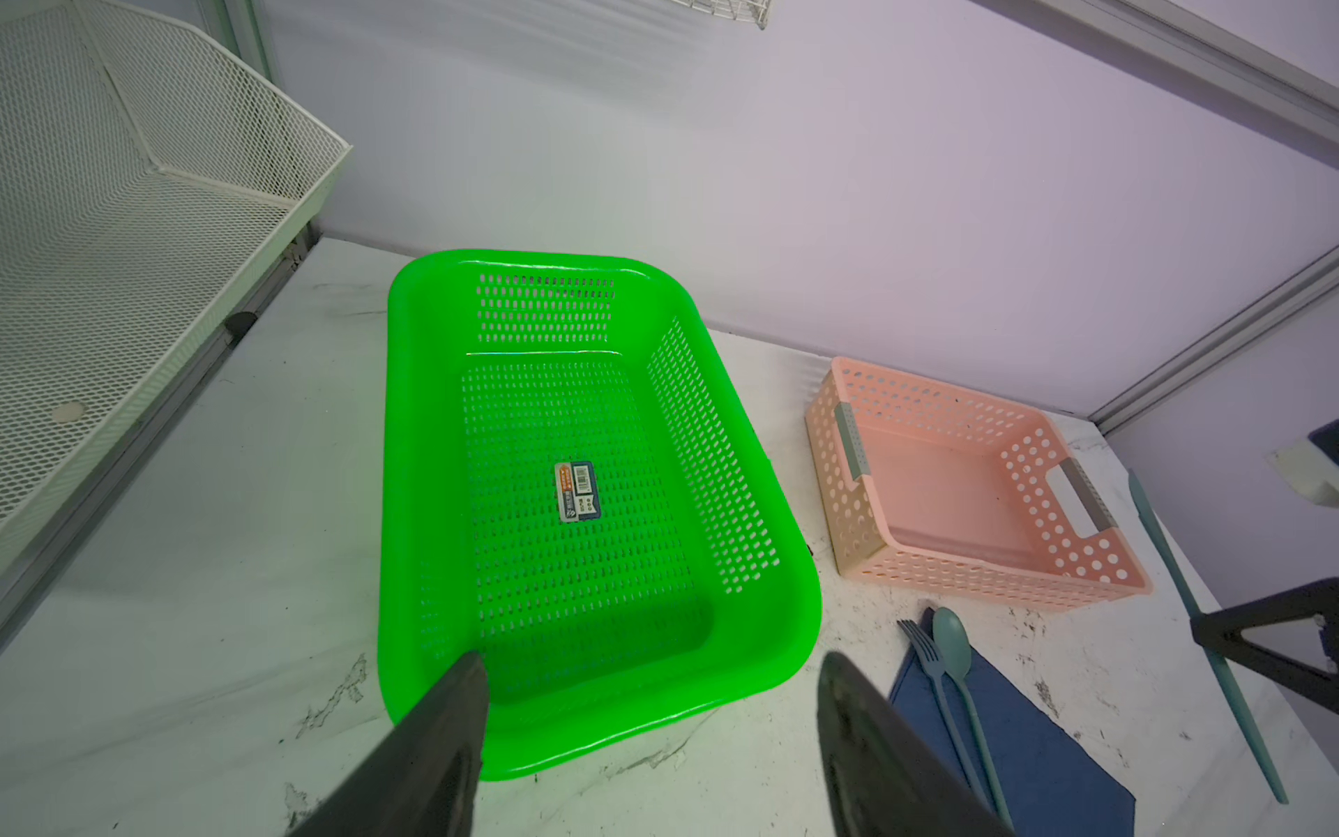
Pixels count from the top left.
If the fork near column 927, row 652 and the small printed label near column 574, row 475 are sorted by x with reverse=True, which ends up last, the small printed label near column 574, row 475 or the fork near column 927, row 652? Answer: The small printed label.
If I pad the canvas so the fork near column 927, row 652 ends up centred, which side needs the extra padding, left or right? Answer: Right.
